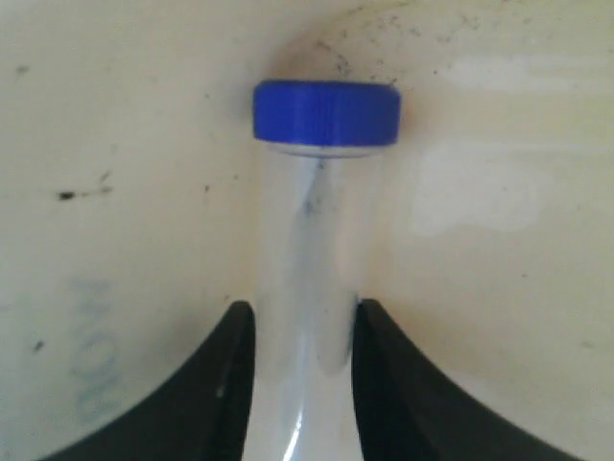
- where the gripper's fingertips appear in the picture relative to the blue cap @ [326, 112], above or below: below
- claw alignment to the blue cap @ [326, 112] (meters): right 0.00, up 0.06
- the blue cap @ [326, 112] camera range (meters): 0.10
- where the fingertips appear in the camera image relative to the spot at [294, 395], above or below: above
